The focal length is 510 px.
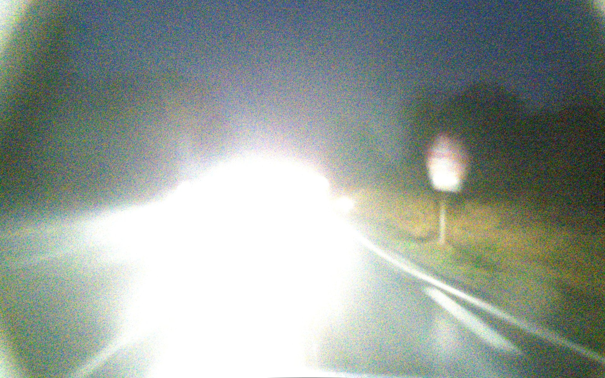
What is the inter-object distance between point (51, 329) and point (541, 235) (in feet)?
37.7

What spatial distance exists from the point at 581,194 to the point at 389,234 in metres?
6.46

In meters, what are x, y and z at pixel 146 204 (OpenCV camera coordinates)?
(-10.68, 1.20, 33.85)

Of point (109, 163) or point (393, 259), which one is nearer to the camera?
point (393, 259)

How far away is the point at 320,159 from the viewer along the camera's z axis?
3042 inches

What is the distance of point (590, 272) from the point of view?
9435 millimetres

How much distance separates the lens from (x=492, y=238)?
14.8 metres

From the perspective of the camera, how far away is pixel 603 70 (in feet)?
40.3

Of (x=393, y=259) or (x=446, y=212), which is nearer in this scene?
(x=393, y=259)

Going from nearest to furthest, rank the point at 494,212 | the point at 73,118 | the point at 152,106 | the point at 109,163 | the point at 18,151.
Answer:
the point at 494,212 < the point at 18,151 < the point at 109,163 < the point at 73,118 < the point at 152,106

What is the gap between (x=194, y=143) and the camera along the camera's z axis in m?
36.0

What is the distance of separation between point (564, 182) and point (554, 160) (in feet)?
2.49

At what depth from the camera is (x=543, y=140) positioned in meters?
13.6

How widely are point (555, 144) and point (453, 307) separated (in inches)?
337

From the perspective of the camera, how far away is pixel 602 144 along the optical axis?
1242cm

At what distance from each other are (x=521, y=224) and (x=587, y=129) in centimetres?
361

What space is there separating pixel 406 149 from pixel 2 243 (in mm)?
12086

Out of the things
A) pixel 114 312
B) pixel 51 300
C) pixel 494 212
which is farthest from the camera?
pixel 494 212

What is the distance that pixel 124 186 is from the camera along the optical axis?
33.1m

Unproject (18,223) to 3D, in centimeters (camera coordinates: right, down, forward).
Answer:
(-1184, 145, 2083)

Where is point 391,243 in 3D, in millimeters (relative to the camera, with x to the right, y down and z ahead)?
(2401, 1581, 14537)

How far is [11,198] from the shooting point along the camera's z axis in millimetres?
22090

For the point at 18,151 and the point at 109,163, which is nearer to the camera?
the point at 18,151
